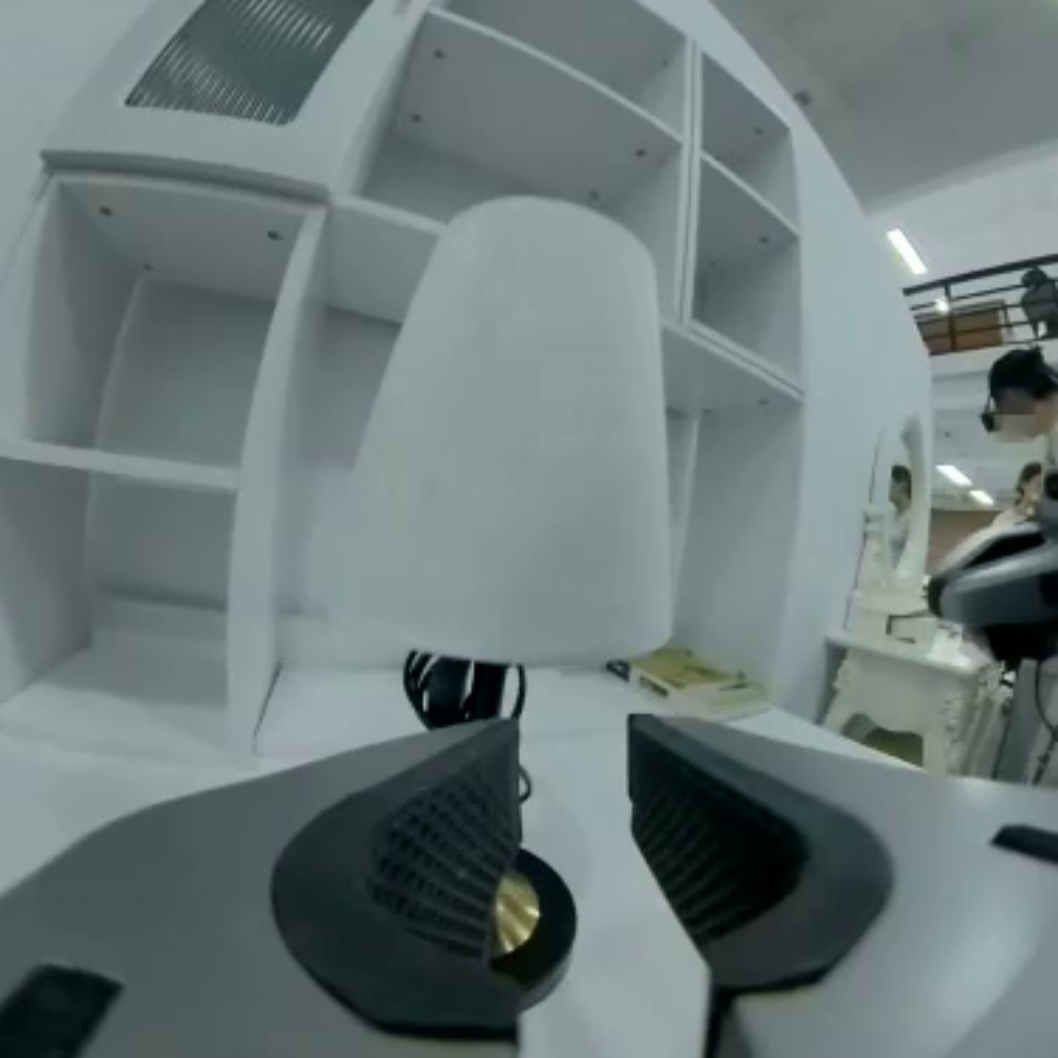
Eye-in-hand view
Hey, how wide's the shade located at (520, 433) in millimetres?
About 111 millimetres
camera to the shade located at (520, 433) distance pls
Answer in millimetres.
About 129 millimetres
